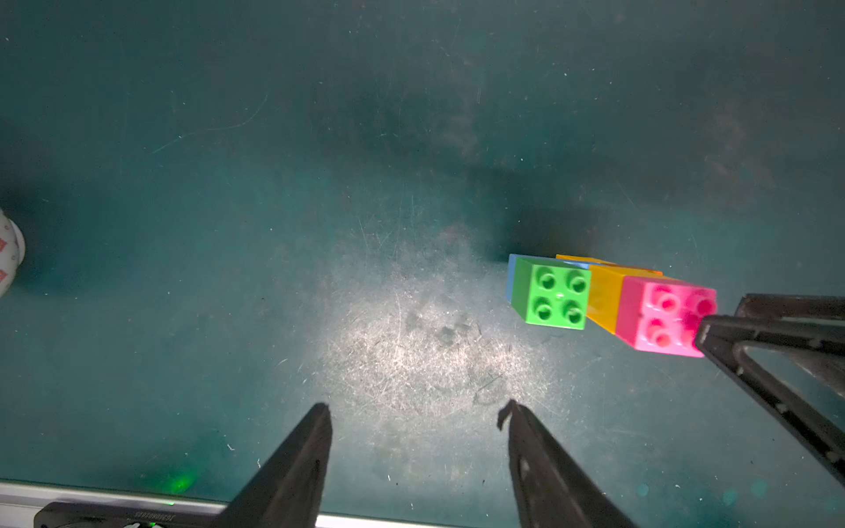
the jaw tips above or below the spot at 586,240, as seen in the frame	Below.
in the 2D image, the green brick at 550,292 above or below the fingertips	Above.
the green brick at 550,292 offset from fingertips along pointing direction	94 mm.
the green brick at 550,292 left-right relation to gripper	Right.
